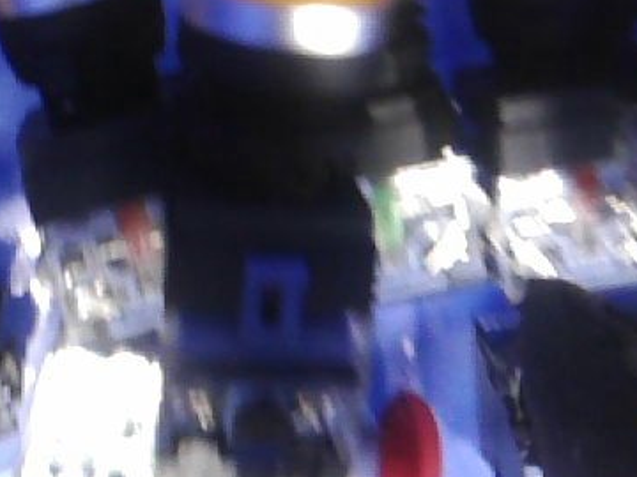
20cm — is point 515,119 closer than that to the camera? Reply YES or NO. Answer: YES
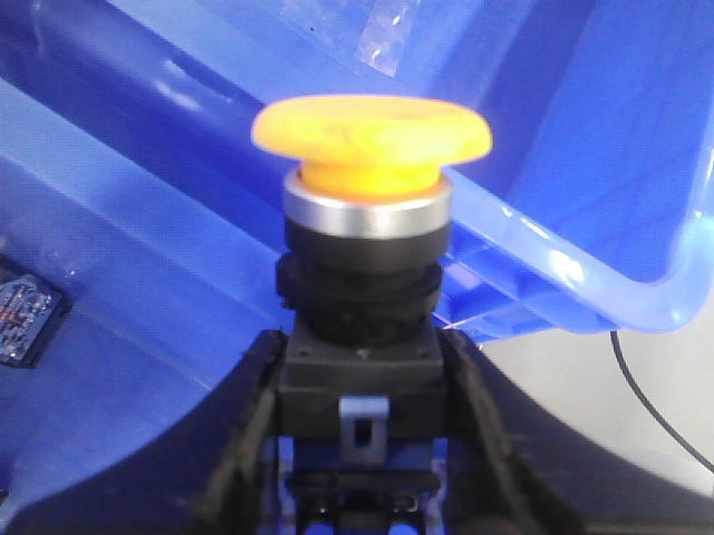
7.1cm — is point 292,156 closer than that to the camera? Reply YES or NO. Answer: NO
